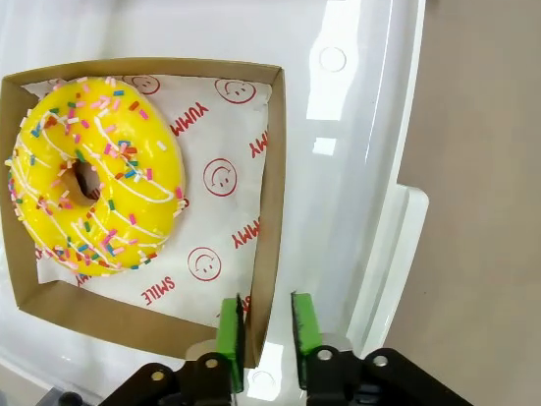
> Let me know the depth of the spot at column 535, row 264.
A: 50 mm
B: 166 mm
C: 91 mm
B
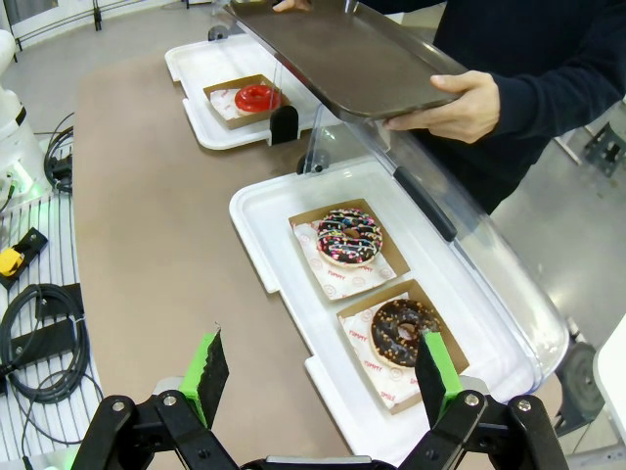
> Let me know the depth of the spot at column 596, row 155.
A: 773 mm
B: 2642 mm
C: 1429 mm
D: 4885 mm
B
